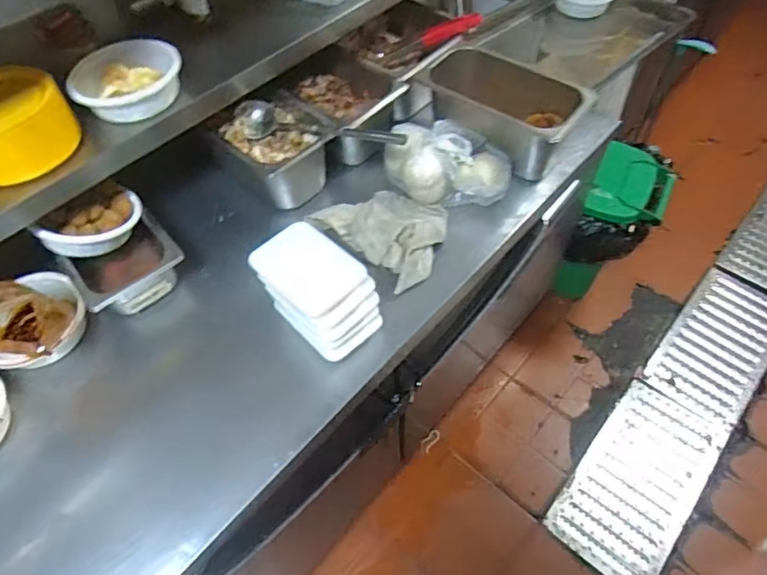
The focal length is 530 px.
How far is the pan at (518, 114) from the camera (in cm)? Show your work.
Edges: (441, 59), (561, 141)
Actual size: about 29.2 cm
Size in pixels = sqrt((561 - 441)^2 + (141 - 59)^2) = 145 px
Depth = focal length * actual size / size in pixels = 530 * 29.2 / 145 = 106.7 cm
